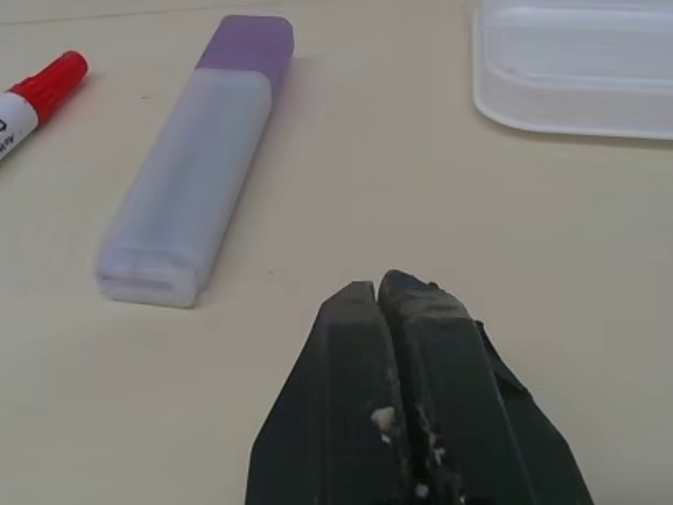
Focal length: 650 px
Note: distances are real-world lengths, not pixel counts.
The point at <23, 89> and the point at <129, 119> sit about 3.4 centimeters from each other.
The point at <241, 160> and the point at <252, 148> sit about 1.0 centimeters from each other.
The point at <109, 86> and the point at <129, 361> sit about 12.6 centimeters from each other.
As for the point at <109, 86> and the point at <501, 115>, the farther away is the point at <109, 86>.
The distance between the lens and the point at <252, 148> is 19.3 centimeters.
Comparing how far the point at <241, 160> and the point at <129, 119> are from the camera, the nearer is the point at <241, 160>.
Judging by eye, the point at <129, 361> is 15.4 centimeters from the camera.
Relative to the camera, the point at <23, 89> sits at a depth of 20.8 centimeters.
